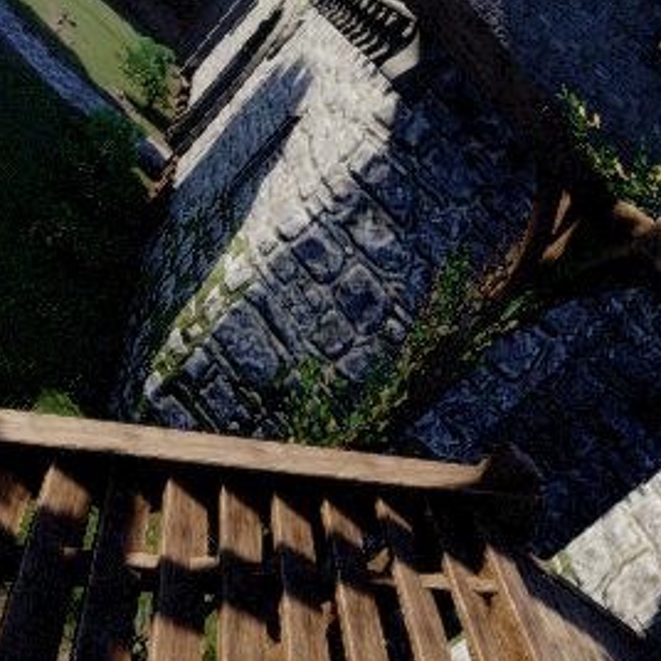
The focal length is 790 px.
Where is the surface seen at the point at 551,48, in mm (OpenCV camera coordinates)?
(2931, -3645, 10530)

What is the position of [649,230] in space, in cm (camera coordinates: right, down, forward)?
(254, -78, 612)

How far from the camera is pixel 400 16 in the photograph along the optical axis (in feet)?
44.3

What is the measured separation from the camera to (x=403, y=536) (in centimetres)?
577

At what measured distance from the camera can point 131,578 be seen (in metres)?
4.92

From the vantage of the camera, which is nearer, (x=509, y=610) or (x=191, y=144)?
(x=509, y=610)

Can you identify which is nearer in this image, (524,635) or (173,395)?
(524,635)

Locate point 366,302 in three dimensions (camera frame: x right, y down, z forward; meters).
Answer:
(0.58, -0.38, 11.82)

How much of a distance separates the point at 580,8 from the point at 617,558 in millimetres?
7004

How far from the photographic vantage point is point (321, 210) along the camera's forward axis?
40.4 ft

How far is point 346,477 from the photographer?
19.6 ft

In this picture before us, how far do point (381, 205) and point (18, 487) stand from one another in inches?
299

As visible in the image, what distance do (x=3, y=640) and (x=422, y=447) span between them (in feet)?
28.4

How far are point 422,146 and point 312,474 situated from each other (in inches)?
277

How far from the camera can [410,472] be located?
6212mm

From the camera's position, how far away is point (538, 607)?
5.89m

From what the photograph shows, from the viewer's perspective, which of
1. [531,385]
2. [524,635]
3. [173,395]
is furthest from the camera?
[173,395]

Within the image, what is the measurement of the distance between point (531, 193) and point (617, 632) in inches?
242

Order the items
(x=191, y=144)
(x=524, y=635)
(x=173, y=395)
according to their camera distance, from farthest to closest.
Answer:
(x=191, y=144)
(x=173, y=395)
(x=524, y=635)

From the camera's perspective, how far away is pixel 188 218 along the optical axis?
19108 millimetres

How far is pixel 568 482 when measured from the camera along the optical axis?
12.5m

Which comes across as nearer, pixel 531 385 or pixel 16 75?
pixel 531 385

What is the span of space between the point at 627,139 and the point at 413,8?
498cm
